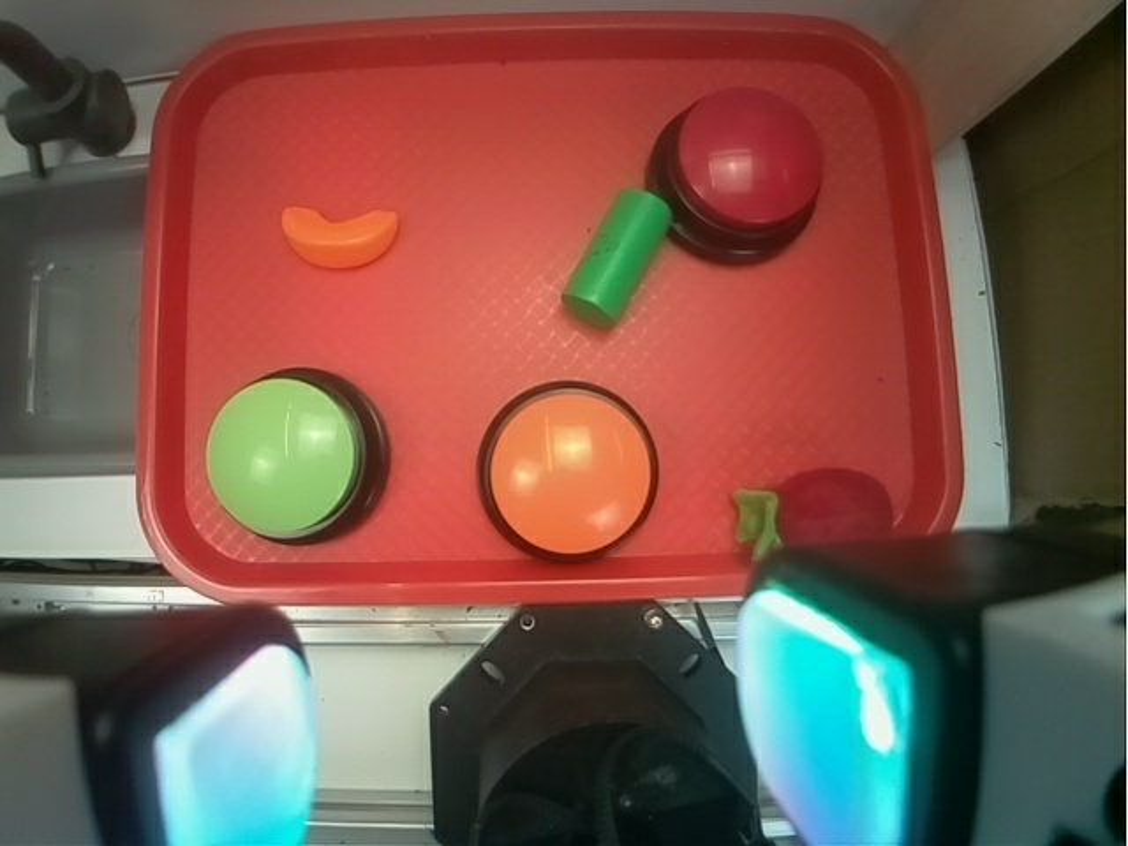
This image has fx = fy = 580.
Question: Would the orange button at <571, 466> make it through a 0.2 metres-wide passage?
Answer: yep

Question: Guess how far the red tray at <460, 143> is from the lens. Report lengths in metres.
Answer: 0.308 metres

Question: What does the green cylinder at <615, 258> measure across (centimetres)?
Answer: 3.1 centimetres

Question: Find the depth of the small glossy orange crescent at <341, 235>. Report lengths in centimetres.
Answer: 29.2 centimetres

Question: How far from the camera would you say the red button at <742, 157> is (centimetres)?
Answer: 26.9 centimetres

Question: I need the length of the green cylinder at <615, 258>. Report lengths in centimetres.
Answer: 6.9 centimetres

